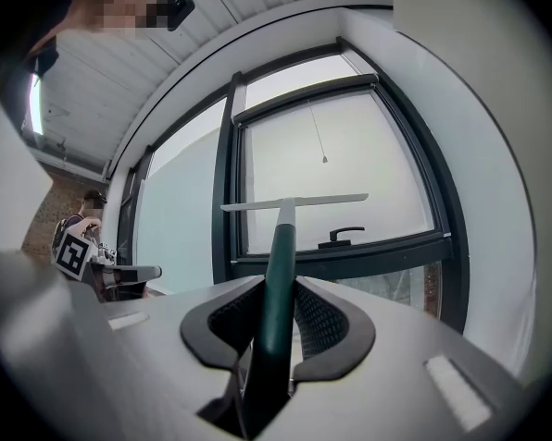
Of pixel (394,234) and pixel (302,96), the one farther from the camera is pixel (302,96).
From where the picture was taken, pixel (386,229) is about 43.2 centimetres away.
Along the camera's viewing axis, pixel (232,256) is 57.4 centimetres out.
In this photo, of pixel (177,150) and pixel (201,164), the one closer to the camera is pixel (201,164).
